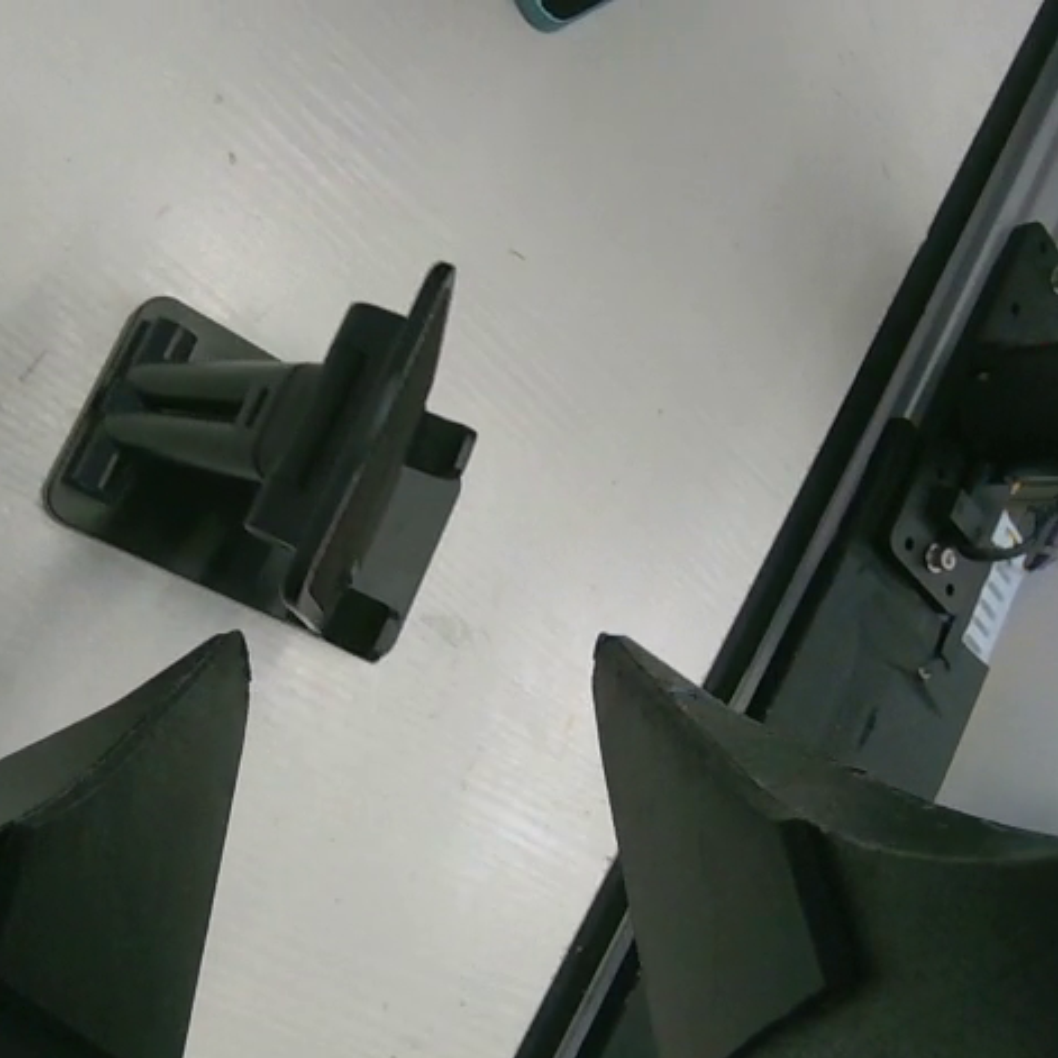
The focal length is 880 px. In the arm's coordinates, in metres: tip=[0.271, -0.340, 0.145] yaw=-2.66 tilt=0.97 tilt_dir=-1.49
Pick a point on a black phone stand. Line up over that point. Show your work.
Black phone stand: pixel (293, 488)
Going straight down, the gripper lands at: (212, 602)
Offset right in the image ≈ -0.016 m (measured in the arm's xy plane; from this camera angle, the point appears right of the landing spot)
Offset up in the image ≈ 0.028 m
Image right, in the arm's axes = (cos(yaw), sin(yaw)) = (cos(-2.66), sin(-2.66)) = (-0.886, -0.463)
Image up, in the arm's axes = (-sin(yaw), cos(yaw)) = (0.463, -0.886)
Move = offset right · image right + offset up · image up = -0.016 · (-0.886, -0.463) + 0.028 · (0.463, -0.886) = (0.027, -0.017) m
New position = tip + move = (0.271, -0.340) + (0.027, -0.017) = (0.298, -0.357) m
Distance to move = √(0.027² + (-0.017)²) = 0.032 m
Lined up before the move (within 0.02 m)? 0.032 ≥ 0.02, so no
